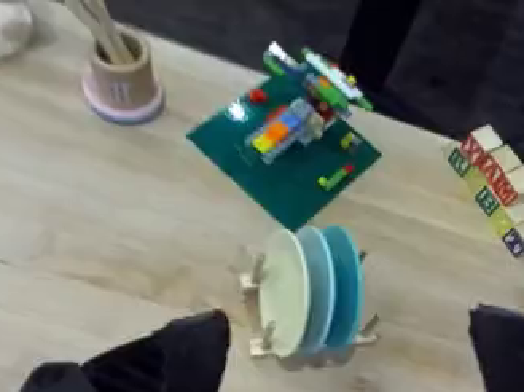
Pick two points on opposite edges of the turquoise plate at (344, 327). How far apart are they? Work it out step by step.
True size: about 10.5 cm
Edges: (341, 228), (345, 346)
Size in pixels = sqrt((345 - 341)^2 + (346 - 228)^2) = 118 px
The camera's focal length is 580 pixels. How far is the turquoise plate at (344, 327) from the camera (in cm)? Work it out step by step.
Distance from the camera = focal length * true size / size in pixels = 580 * 10.5 / 118 = 51.6 cm
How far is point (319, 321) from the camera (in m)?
0.492
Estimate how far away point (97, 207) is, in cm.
57.7
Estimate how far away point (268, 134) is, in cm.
57.9
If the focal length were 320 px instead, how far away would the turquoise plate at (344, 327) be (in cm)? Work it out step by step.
Distance from the camera = focal length * true size / size in pixels = 320 * 10.5 / 118 = 28.5 cm
